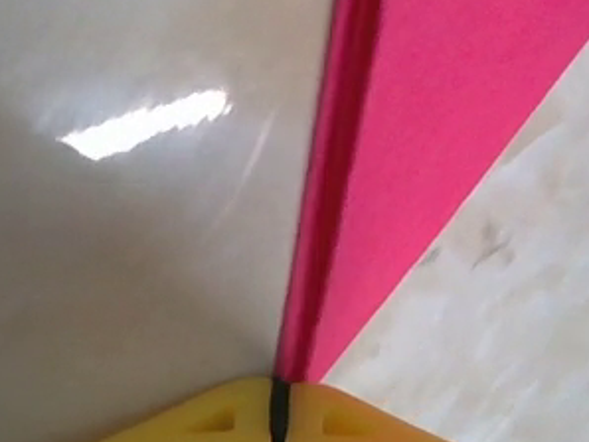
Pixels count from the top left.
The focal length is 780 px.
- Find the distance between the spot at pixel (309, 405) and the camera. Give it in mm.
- 87 mm
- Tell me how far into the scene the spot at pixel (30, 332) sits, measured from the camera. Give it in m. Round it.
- 0.07 m
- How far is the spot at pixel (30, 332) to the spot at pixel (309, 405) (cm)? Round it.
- 3 cm
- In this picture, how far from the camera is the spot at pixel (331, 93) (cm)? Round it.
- 8 cm
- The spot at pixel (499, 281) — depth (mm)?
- 122 mm
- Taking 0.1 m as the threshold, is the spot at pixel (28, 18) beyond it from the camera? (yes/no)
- No
